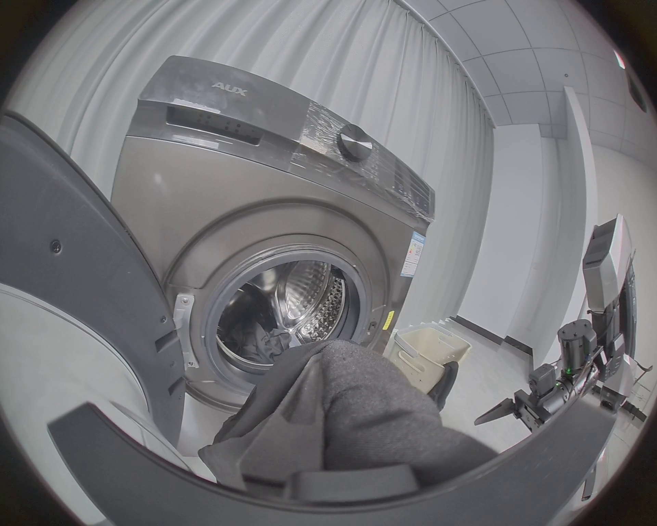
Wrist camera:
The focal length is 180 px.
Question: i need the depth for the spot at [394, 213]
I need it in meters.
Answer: around 0.334m

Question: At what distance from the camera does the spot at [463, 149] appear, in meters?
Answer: around 1.244m

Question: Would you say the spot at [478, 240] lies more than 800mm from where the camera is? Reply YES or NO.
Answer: YES

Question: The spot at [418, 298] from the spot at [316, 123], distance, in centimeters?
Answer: around 154.0cm

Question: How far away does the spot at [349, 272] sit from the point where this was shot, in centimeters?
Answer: around 32.2cm

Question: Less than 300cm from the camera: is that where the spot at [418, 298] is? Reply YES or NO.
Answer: YES

